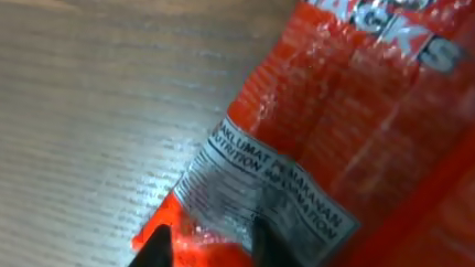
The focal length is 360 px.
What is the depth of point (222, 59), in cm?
10.9
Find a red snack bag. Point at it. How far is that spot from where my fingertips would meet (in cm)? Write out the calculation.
Where the fingertips would meet: pixel (203, 253), depth ~ 9.5 cm
Red snack bag: pixel (365, 96), depth ~ 6.9 cm
Ahead = object depth - fingertip depth = 6.9 - 9.5 = -2.6 cm
Right of the fingertips ~ 3.1 cm
Down from the fingertips ~ -4.0 cm
Straight-line distance = sqrt(ahead**2 + right**2 + down**2) = sqrt((-2.6)**2 + 3.1**2 + (-4.0)**2) = 5.7 cm
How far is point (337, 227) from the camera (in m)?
0.074
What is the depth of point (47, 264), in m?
0.139
